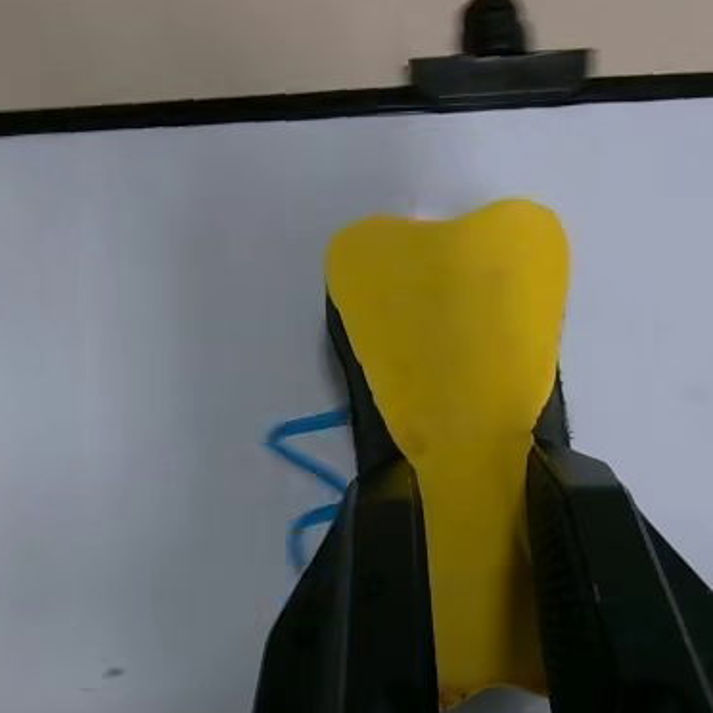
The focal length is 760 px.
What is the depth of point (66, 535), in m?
0.114
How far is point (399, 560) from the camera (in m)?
0.072
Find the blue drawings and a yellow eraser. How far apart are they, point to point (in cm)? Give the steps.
Blue drawings: pixel (311, 468), depth ≈ 11.7 cm
Yellow eraser: pixel (451, 374), depth ≈ 10.4 cm
Offset in the image plane ≈ 2.5 cm
Depth offset = 11.7 − 10.4 = 1.3 cm
Distance = √(offset in the image plane² + depth offset²) = √(2.5² + 1.3²) = 2.8 cm
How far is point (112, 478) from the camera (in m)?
0.116
